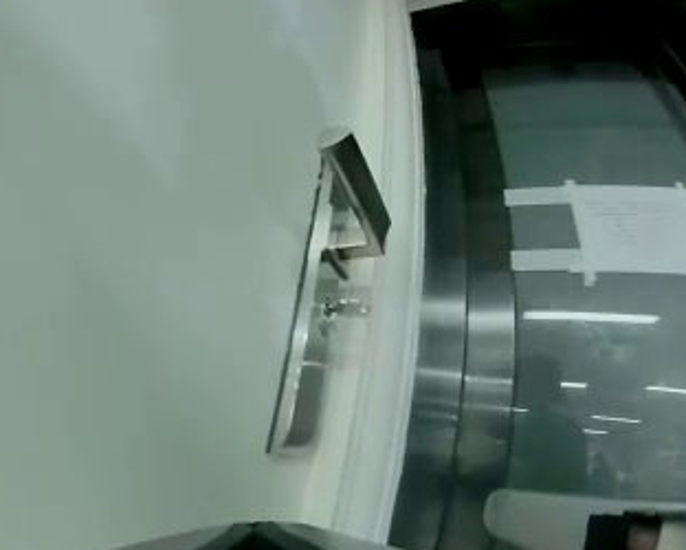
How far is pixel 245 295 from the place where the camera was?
222 millimetres

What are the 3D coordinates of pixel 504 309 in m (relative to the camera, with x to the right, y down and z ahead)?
(0.342, 0.060, 0.708)

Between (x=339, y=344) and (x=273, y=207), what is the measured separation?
0.483 feet

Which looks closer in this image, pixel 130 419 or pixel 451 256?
pixel 130 419

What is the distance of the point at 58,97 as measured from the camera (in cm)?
11.4

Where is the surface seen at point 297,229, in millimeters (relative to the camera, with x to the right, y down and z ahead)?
(-39, -41, 299)

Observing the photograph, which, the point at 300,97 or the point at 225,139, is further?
the point at 300,97

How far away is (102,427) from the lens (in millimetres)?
111

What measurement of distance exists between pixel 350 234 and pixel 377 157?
0.194 metres

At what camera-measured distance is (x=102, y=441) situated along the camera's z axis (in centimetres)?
10.9

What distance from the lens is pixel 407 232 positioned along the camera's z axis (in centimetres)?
47.5

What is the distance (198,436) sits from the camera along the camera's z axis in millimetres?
164

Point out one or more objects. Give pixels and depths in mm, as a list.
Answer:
- plate [324,306]: 308 mm

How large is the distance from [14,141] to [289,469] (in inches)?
11.34

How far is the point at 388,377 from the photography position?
372 millimetres

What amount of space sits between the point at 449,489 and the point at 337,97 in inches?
24.79

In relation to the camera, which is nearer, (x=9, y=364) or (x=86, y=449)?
(x=9, y=364)

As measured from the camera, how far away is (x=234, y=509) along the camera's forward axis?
181mm
